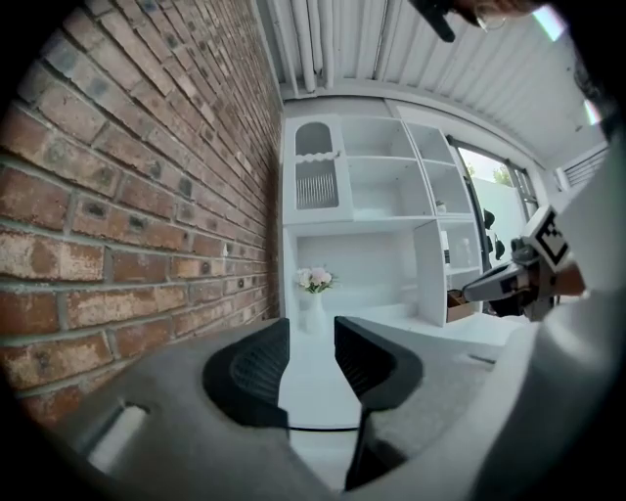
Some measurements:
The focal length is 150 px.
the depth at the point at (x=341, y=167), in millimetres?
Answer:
It's about 613 millimetres away.
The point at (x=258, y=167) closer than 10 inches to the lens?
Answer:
no
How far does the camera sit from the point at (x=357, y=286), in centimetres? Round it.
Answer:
87 centimetres, roughly.
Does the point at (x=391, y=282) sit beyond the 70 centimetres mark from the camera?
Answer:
yes
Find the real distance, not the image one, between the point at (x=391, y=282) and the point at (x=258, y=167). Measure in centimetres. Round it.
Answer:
~101 centimetres
